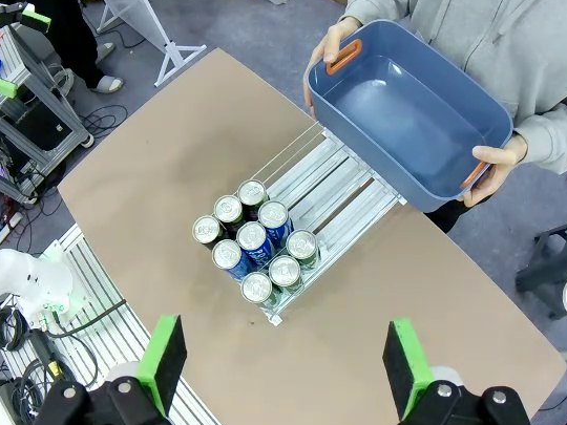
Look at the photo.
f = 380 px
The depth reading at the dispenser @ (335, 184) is 799 mm.
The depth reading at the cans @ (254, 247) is 629 mm.
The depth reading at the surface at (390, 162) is 507 mm.
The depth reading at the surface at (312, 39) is 2064 mm.
